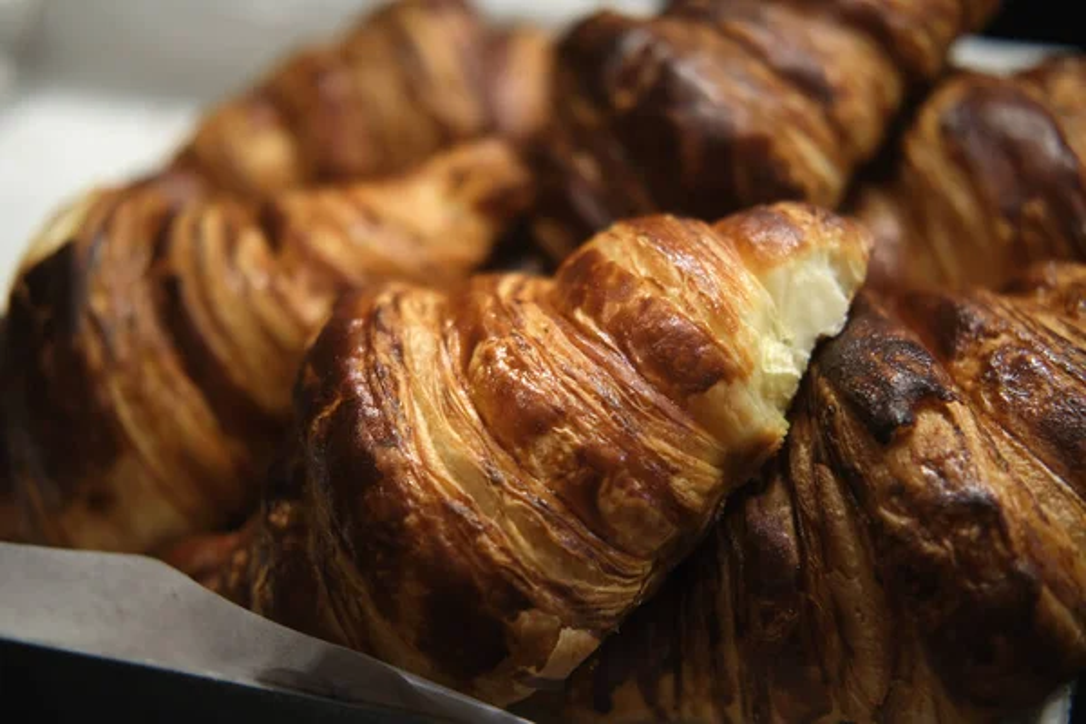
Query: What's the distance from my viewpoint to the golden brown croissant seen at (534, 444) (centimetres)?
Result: Approximately 23.8 cm.
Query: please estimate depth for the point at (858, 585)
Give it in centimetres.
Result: About 23.8 cm.
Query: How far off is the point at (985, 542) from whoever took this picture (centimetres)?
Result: Somewhere near 22.9 cm.
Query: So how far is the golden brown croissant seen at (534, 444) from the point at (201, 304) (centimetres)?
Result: The distance is about 10.0 cm.
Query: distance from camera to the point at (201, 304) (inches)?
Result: Approximately 12.1 in.
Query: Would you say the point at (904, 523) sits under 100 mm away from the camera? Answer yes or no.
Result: no
